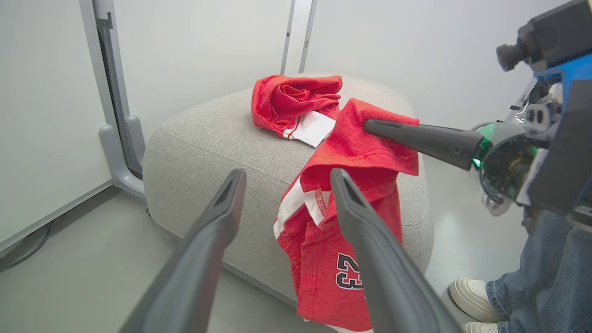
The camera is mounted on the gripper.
Along the camera's viewing axis, the white shoe near (x=471, y=295) is 53.7 centimeters out.
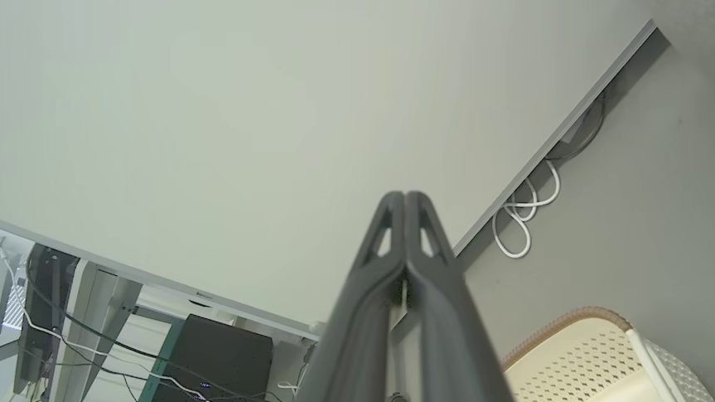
Along the camera's viewing axis, the spot at (x=36, y=209) is 80.6 centimeters out.
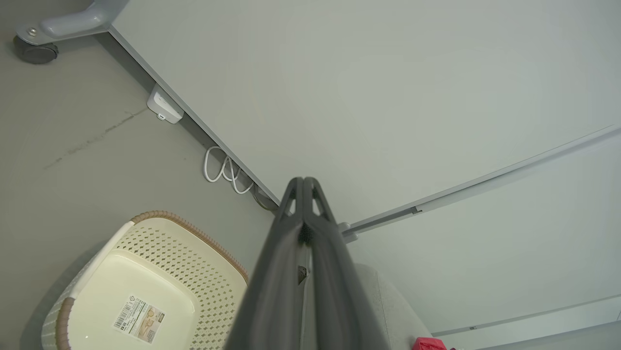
Along the camera's viewing axis, the seat near (x=387, y=302) is 60.8 centimeters out.
